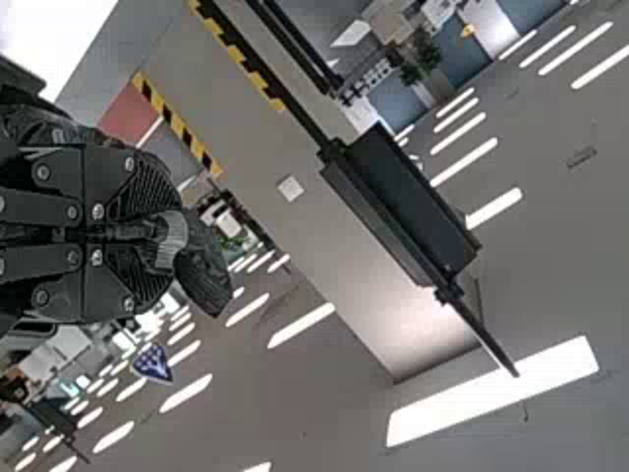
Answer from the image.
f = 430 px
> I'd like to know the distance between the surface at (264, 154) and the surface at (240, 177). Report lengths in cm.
Around 23 cm.
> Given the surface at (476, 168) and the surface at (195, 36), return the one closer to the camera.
The surface at (195, 36).
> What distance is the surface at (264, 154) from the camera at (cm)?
Around 255 cm.
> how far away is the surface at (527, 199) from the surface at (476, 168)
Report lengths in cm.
Around 188 cm.
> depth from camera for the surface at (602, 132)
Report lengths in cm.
Around 398 cm.
